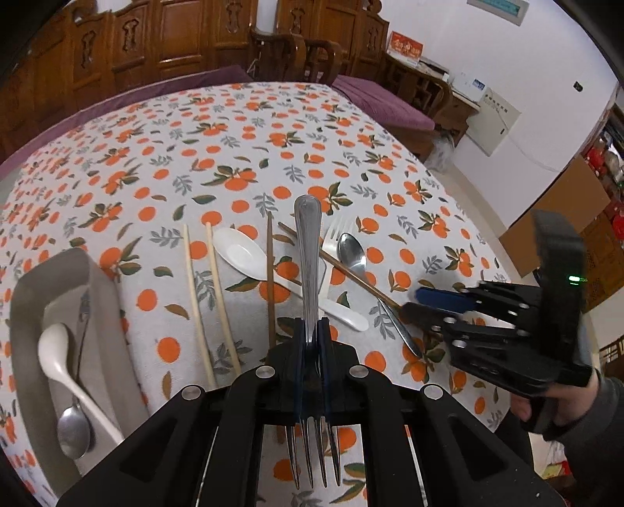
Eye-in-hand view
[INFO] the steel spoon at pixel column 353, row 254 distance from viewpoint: 24.0 cm.
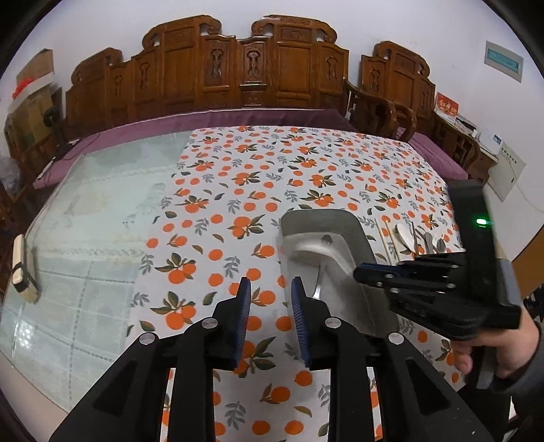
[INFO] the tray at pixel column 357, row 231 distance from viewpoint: 29.9 cm.
